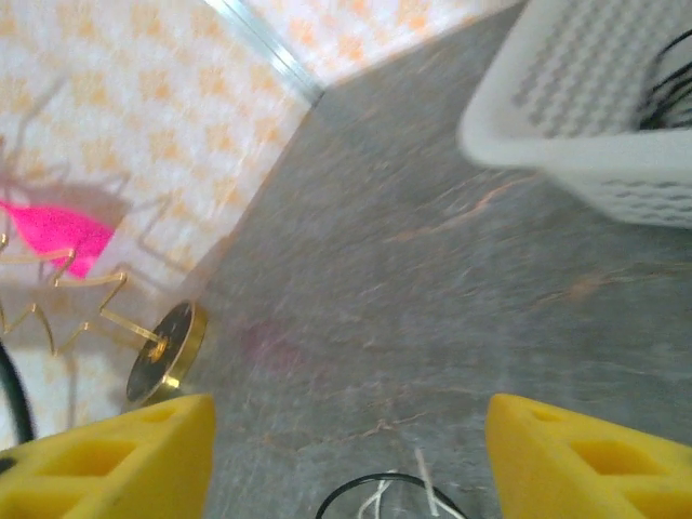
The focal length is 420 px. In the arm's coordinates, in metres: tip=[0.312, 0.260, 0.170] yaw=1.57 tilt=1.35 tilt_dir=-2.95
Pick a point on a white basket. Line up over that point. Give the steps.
White basket: pixel (558, 96)
Spot straight below the gripper: below the picture
Gap right in the picture: about 0.083 m
Gap up in the picture: about 0.181 m
Picture right, in the arm's axes = (cos(yaw), sin(yaw)) = (cos(1.57), sin(1.57)) = (0.001, 1.000)
Picture up, in the arm's axes = (-sin(yaw), cos(yaw)) = (-1.000, 0.001)
Move = gap right * picture right + gap up * picture up = 0.083 * (0.001, 1.000) + 0.181 * (-1.000, 0.001) = (-0.181, 0.083) m
New position = tip + move = (0.312, 0.260) + (-0.181, 0.083) = (0.131, 0.343) m
Distance to move = sqrt((-0.181)^2 + 0.083^2) = 0.199 m
Lined up already (within 0.02 m)? 0.199 >= 0.02, so no
